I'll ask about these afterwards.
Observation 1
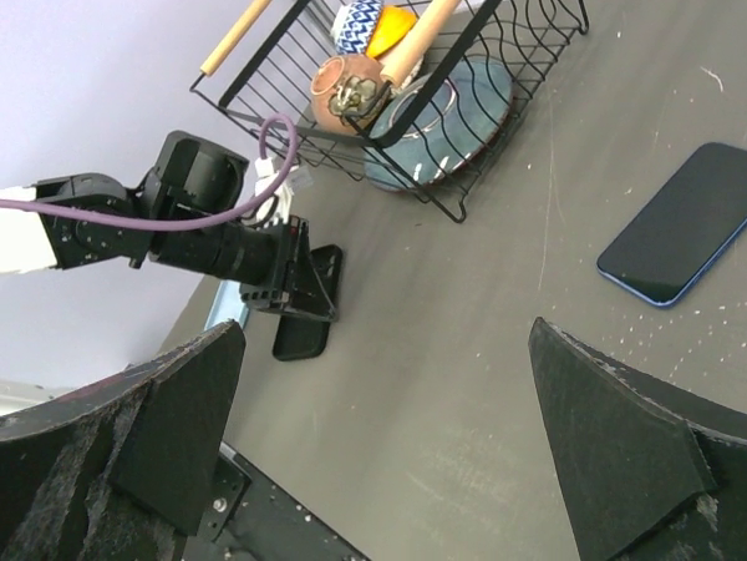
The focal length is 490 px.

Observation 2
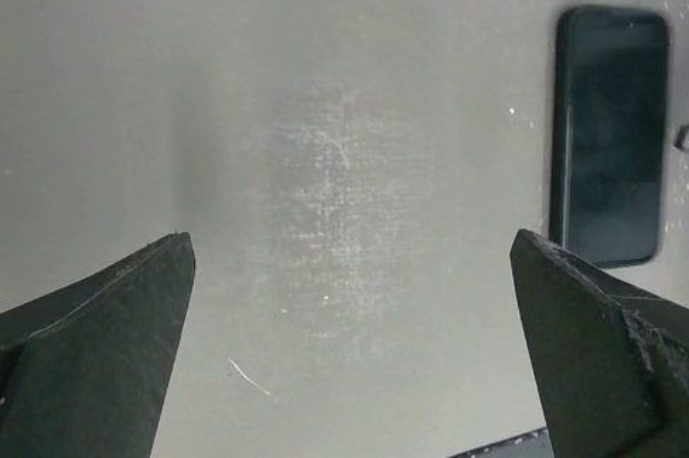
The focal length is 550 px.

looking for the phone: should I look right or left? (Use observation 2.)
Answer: right
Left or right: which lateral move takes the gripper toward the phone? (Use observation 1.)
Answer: right
